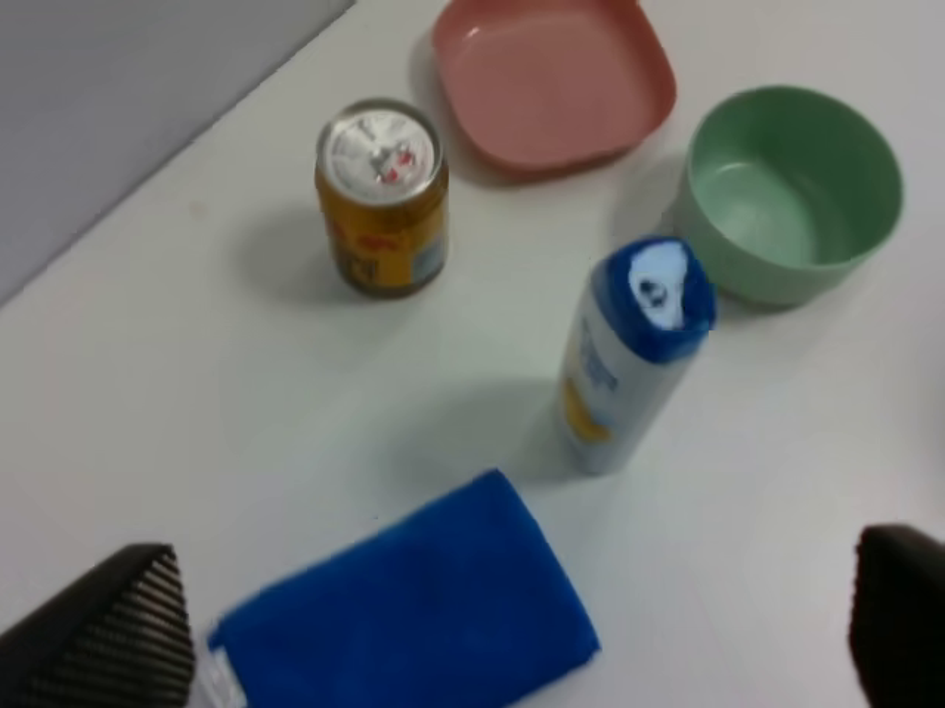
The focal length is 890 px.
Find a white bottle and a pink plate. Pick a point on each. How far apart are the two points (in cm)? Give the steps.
White bottle: at (634, 362), depth: about 33.0 cm
Pink plate: at (554, 77), depth: about 57.6 cm
Difference in the image plane: about 18.2 cm
Depth difference = 57.6 - 33.0 = 24.6 cm
Straight-line distance = sqrt(difference in the image plane^2 + depth difference^2) = sqrt(18.2^2 + 24.6^2) = 30.6 cm
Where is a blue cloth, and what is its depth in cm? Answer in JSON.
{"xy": [415, 605], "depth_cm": 38.5}
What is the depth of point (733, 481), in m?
0.46
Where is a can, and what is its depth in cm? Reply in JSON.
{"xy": [381, 199], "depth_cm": 40.6}
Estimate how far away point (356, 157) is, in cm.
41.4
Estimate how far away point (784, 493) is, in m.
0.46
